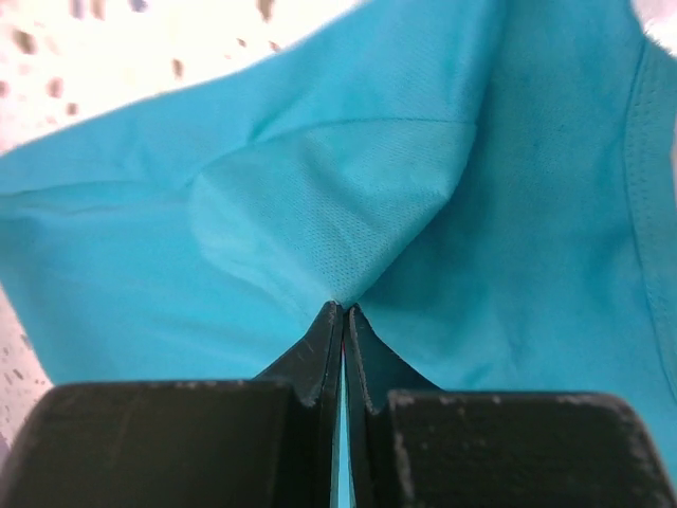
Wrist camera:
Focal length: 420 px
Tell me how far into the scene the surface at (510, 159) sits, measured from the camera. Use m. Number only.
0.164
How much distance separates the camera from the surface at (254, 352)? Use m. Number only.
0.284
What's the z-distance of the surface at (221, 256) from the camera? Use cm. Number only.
23.2
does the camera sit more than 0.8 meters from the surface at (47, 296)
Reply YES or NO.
NO
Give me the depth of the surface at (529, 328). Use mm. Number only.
187
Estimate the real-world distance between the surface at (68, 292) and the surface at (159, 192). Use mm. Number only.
192
